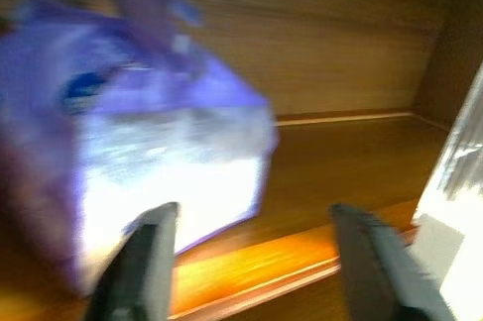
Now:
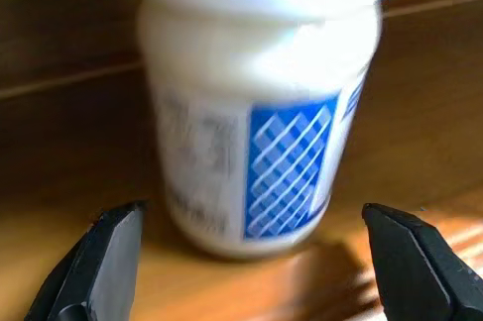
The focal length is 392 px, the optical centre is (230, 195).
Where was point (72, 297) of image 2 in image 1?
on the gripper
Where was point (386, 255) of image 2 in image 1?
on the gripper
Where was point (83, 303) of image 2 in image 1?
on the gripper
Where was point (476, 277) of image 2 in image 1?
on the gripper
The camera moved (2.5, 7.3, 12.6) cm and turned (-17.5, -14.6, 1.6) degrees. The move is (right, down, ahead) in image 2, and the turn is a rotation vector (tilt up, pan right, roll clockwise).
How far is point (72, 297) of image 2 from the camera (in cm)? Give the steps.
In image 1: it moves with the camera, so can't triangulate
Estimated depth ≈ 6.9 cm
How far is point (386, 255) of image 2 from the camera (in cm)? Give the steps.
In image 1: it moves with the camera, so can't triangulate
Estimated depth ≈ 9.8 cm
